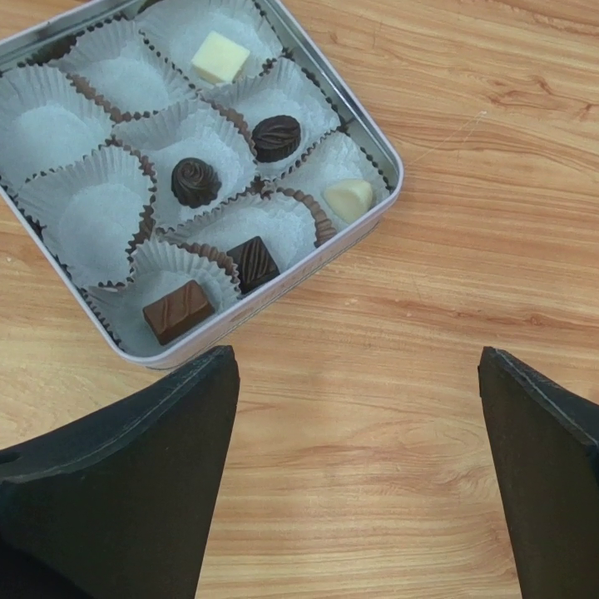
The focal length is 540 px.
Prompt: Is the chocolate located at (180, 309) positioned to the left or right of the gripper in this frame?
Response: I'm going with left.

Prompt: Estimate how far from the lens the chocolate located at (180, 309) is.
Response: I'd estimate 11.6 inches.

